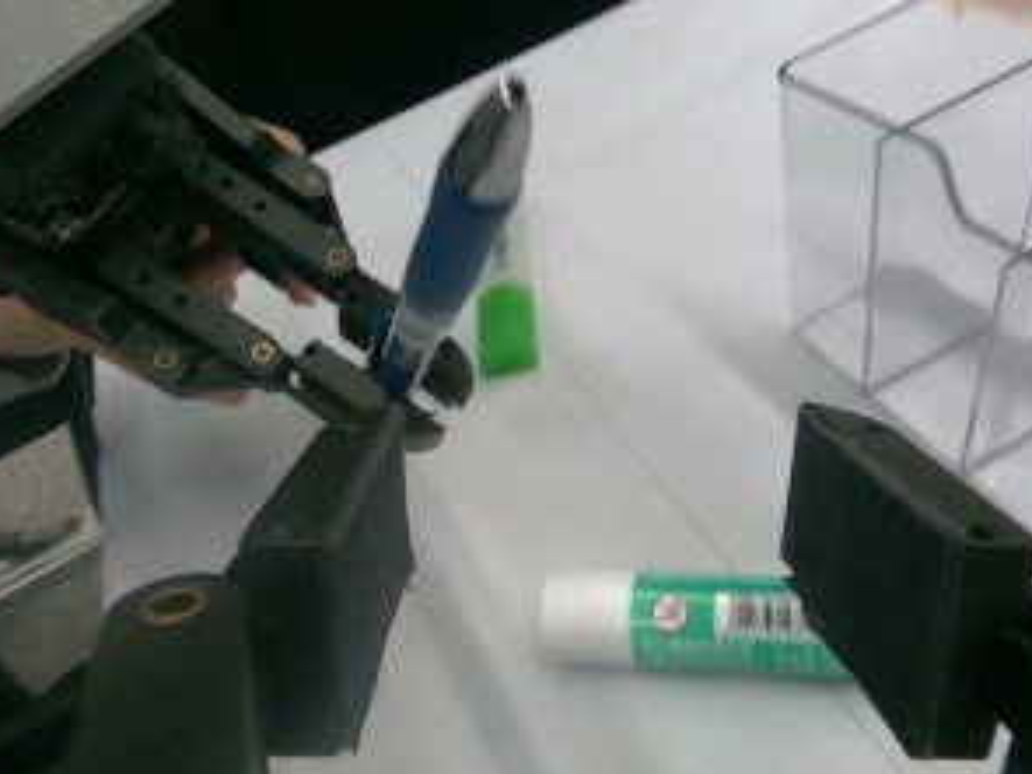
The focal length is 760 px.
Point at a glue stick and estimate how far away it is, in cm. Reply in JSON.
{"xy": [648, 621], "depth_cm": 19.8}
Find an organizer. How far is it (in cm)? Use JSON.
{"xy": [1030, 183], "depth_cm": 22.0}
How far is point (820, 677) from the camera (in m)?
0.200
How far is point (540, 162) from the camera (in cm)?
41.7
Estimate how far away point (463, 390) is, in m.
0.201
